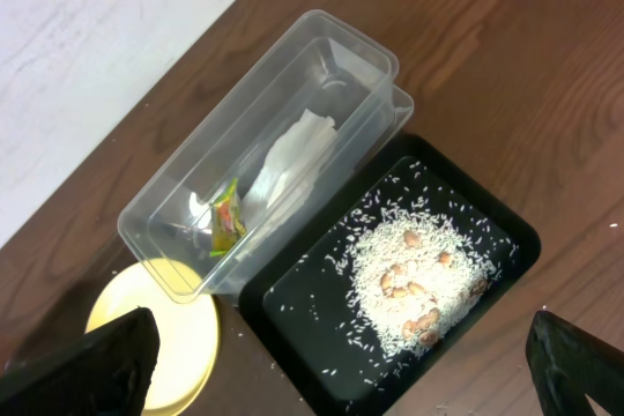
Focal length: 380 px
Input: Going 700 millimetres along the direction the fingers point: short of the yellow plate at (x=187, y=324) still?
Output: no
Input: On which side, left or right, of the fingers is the black tray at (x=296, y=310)? Reply in plain English.
Output: Left.
Input: how far is the yellow plate off the gripper centerline, left or right? Reply in plain English.
Output: Looks like 181 millimetres left.
